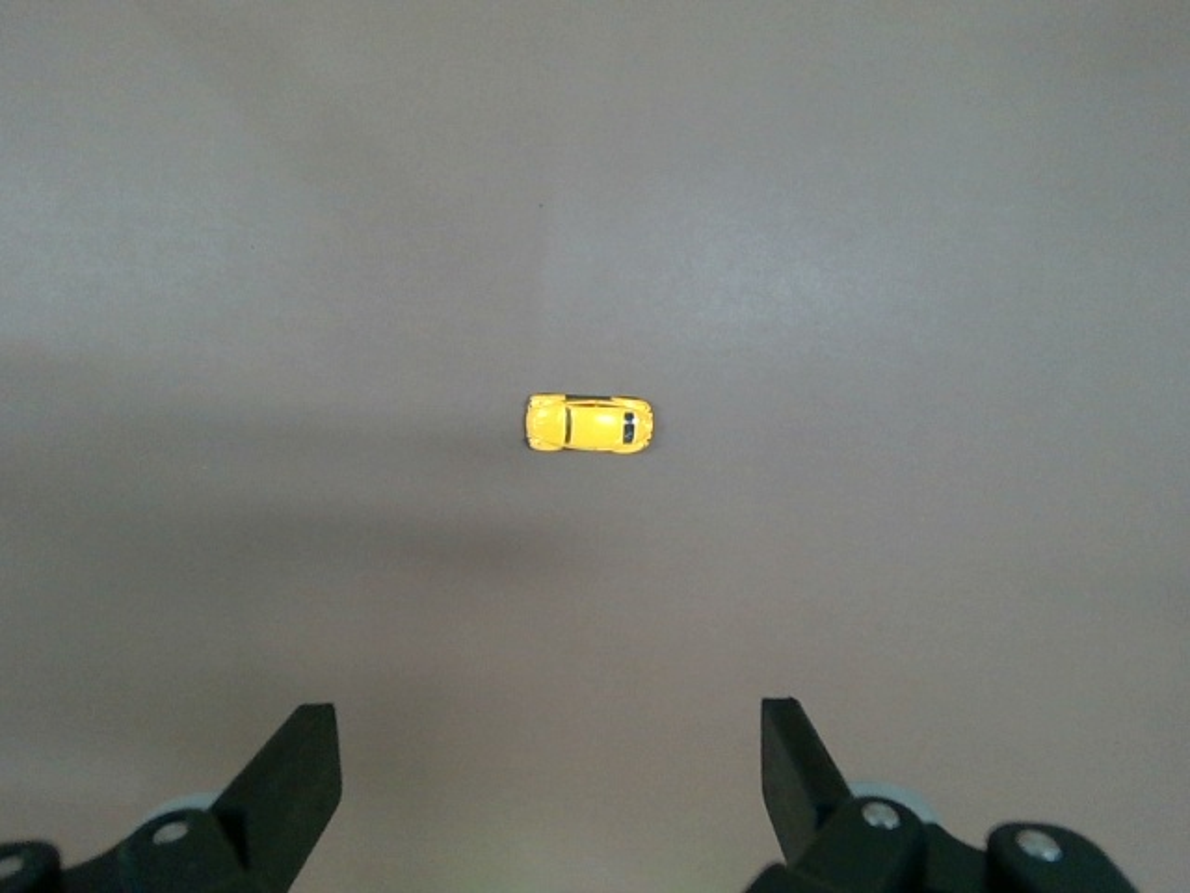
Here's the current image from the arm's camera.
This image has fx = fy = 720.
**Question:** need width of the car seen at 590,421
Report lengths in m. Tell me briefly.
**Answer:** The car seen at 590,421 is roughly 0.042 meters across.

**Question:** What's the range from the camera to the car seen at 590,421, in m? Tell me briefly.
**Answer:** The camera sees the car seen at 590,421 at a depth of 0.579 meters.

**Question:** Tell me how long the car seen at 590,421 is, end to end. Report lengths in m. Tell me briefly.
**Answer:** The actual length of the car seen at 590,421 is close to 0.105 meters.

